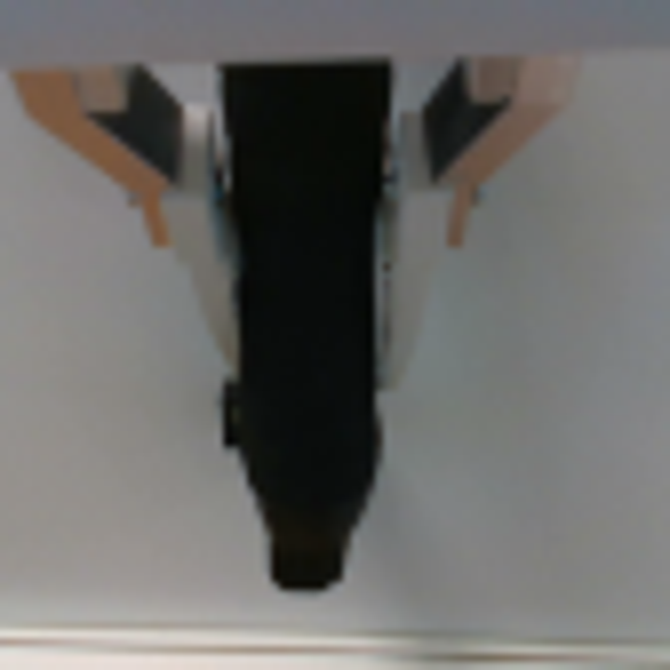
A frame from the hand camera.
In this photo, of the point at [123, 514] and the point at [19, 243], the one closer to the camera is the point at [19, 243].
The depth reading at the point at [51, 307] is 0.37 m.
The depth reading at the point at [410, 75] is 0.33 m.
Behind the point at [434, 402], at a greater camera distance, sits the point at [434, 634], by 0.06 m.
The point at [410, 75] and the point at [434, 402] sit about 0.15 m from each other.
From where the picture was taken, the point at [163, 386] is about 0.39 m away.
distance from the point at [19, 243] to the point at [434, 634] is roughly 0.29 m
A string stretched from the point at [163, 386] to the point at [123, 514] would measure 0.08 m.
